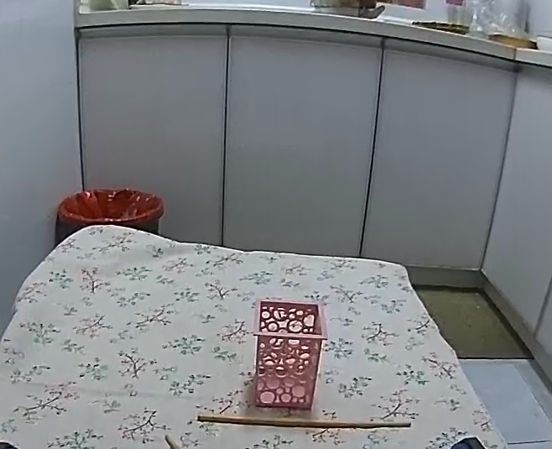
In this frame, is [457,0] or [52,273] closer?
[52,273]

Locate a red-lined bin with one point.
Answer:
(109, 210)

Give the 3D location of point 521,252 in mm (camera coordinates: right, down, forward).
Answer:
(660, 54, 1282)

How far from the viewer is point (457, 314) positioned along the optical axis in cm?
141.5

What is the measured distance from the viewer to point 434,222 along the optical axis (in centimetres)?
146.5

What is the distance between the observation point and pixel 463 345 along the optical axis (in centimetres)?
126.4

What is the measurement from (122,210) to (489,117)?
1030 millimetres

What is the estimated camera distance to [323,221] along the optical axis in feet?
4.74

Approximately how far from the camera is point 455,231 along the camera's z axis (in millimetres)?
1475

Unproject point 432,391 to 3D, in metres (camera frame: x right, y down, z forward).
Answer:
(0.195, 0.198, 0.589)

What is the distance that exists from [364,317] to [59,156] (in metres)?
0.85

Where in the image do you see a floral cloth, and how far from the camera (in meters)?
[96, 355], 0.608 meters

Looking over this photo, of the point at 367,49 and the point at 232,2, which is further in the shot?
the point at 232,2

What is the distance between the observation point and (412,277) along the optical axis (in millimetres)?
1528

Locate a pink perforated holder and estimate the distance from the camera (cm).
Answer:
(287, 365), 53.0 cm

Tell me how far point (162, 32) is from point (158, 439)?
1.06 m

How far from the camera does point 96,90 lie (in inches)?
50.49

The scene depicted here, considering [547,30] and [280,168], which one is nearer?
[280,168]

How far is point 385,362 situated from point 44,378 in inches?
16.97

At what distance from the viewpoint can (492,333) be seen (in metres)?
1.33
